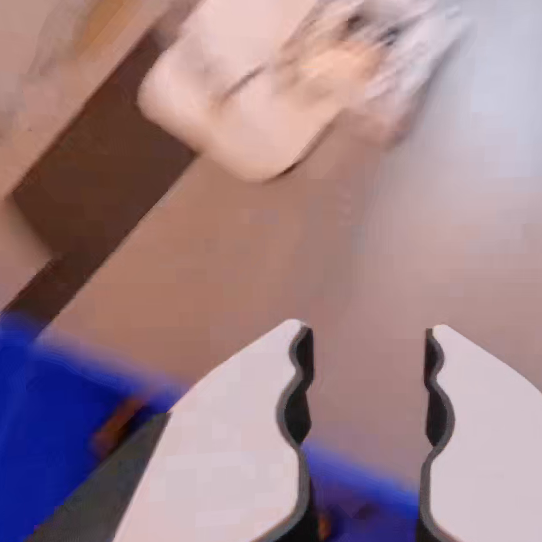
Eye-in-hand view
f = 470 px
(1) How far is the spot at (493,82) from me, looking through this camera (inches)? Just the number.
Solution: 12.6
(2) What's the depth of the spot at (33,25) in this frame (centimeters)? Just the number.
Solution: 22.1
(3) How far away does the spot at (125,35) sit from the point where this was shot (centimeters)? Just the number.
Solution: 50.2
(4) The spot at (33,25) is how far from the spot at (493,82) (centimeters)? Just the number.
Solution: 25.5
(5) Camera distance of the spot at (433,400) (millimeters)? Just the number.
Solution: 92
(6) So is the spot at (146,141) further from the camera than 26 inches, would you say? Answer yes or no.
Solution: No.
